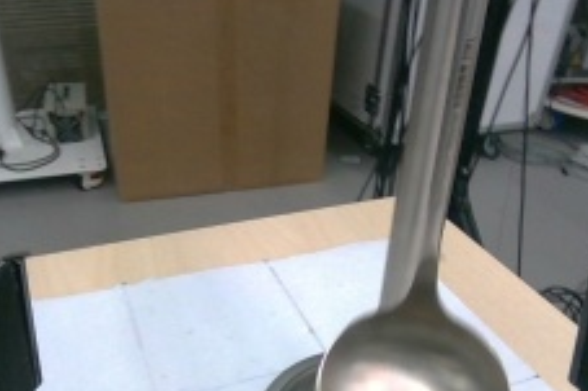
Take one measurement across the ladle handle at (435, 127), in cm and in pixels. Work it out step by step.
Real span ≈ 2.1 cm
Endpoints: (409, 122), (460, 132)
Span in the image = √((460 - 409)² + (132 - 122)²) = 52 px
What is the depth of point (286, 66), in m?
1.79
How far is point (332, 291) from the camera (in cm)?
47.1
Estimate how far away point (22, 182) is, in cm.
200.1
